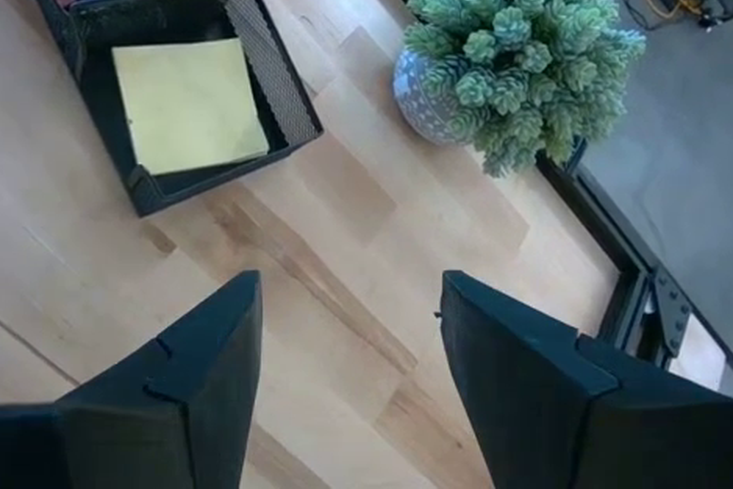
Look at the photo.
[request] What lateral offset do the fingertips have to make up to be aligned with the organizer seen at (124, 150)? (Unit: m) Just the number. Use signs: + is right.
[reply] -0.119
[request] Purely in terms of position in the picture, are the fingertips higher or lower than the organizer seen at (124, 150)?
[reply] lower
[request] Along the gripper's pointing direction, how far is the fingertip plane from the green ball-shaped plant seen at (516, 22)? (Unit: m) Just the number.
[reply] 0.204
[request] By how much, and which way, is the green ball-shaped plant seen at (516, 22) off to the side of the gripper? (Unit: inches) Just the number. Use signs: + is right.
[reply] 4.0
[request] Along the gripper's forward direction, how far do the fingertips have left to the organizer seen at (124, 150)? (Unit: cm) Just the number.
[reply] 18.7
